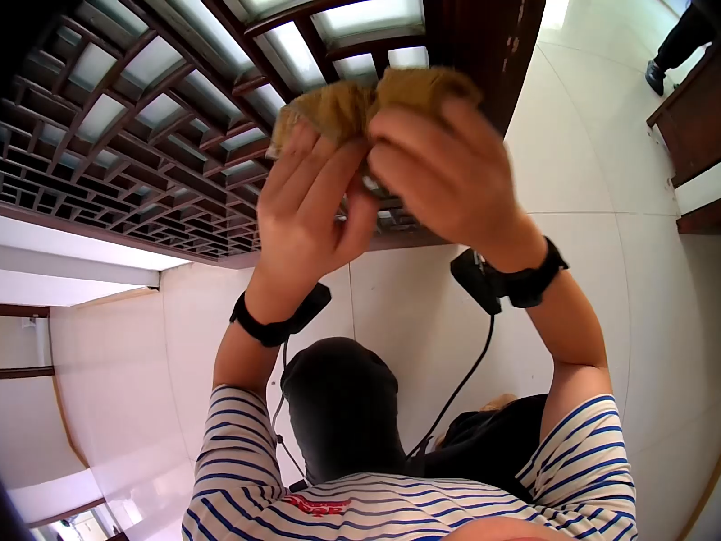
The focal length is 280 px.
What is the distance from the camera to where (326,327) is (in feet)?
2.37

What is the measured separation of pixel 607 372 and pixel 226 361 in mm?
437

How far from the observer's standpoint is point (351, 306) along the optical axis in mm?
714

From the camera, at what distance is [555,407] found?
0.21 metres

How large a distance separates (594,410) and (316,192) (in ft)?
1.00

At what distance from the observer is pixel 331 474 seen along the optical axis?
31.6 centimetres

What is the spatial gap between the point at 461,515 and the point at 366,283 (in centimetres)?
58.0

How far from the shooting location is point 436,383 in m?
0.65

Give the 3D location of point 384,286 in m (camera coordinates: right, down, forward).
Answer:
(0.060, 0.041, 0.698)

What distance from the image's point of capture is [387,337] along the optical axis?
2.276 ft

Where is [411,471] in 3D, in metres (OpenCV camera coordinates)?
(0.089, 0.368, 0.407)

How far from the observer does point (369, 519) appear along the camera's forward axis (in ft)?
0.51

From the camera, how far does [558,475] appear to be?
6.16 inches

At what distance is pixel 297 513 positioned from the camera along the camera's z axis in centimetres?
16.0

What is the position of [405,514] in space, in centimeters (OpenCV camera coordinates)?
(3.3, 19.9, 15.9)
